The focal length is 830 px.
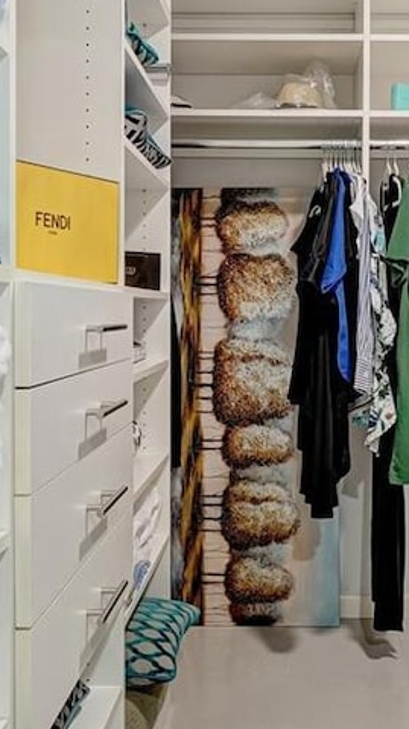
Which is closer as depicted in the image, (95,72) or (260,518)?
(95,72)

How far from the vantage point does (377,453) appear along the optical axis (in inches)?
106

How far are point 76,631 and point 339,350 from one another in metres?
1.51

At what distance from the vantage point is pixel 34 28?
67.6 inches

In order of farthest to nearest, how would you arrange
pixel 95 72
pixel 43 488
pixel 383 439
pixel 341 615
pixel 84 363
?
pixel 341 615
pixel 383 439
pixel 95 72
pixel 84 363
pixel 43 488

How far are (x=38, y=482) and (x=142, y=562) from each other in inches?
46.1

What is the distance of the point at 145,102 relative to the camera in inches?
87.9

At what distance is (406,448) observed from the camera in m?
2.63

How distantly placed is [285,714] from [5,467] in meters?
1.70

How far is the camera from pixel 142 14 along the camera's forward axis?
236 cm

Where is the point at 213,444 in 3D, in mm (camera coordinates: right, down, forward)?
(41, 302, 3170)

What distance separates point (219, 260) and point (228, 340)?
0.31m

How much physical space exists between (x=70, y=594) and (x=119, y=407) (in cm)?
43

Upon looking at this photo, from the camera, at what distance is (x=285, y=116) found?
9.17 ft

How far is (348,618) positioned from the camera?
3.20 meters

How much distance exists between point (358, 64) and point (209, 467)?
1614 mm

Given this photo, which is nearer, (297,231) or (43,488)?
(43,488)

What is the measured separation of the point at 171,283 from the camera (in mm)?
2644

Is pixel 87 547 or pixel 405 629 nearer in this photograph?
pixel 87 547

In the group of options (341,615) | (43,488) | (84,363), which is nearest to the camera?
(43,488)

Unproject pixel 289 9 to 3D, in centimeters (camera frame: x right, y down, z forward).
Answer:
(33, -135, 307)

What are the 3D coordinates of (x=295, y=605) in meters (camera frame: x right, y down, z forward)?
(0.35, 0.91, 3.16)

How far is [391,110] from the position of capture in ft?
9.24
